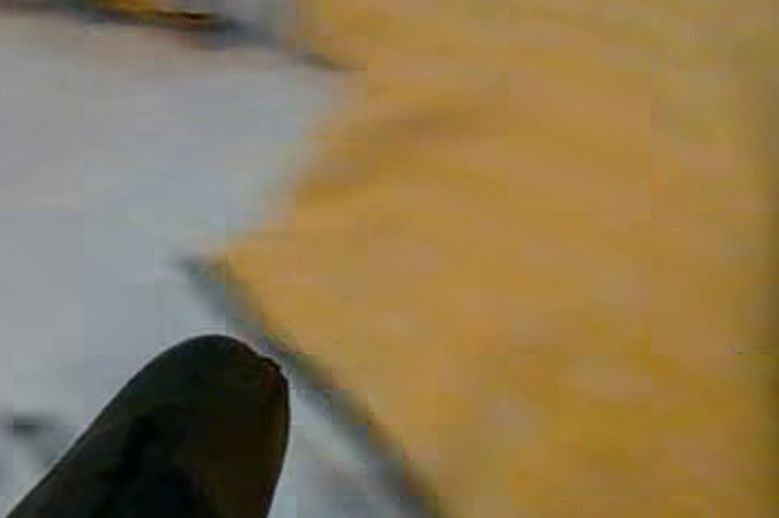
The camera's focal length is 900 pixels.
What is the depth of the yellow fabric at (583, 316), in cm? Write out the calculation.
Physical size ~ 14.7 cm
Opposite edges: (256, 310), (774, 320)
Size in the image = sqrt((774 - 256)**2 + (320 - 310)**2) = 518 px
Distance from the camera = focal length * physical size / size in the image = 900 * 14.7 / 518 = 25.5 cm
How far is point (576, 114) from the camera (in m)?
0.26
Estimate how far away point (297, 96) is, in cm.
38.8
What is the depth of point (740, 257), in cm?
22.4
